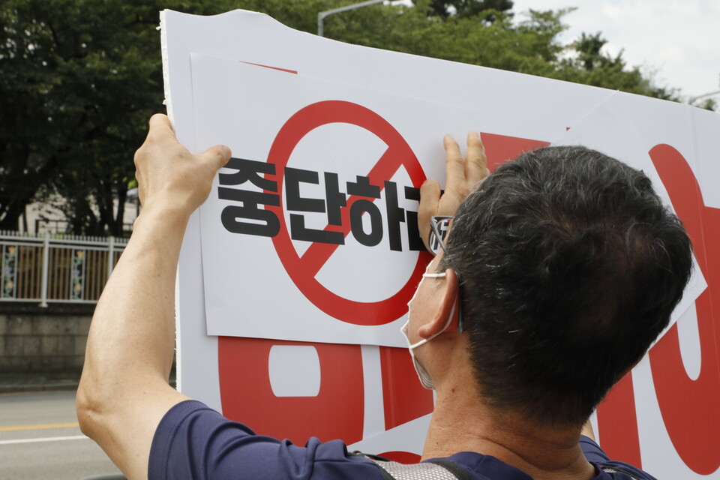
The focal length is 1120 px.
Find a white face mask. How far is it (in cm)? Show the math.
Pixel: (412, 347)
Endpoints: (422, 385), (428, 274)
Apparent span = sqrt((428 - 422)^2 + (385 - 274)^2) = 111 px
Real span: about 10.8 cm
Distance = focal length * real span / apparent span = 1120 * 10.8 / 111 = 109.0 cm
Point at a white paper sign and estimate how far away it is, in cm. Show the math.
Pixel: (320, 178)
Endpoints: (313, 79), (316, 340)
Apparent span = sqrt((316 - 313)^2 + (340 - 79)^2) = 261 px
Real span: about 27.6 cm
Distance = focal length * real span / apparent span = 1120 * 27.6 / 261 = 118.4 cm
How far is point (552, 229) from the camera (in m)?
0.92
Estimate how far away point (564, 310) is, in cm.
92.4
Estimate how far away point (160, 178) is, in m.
1.06
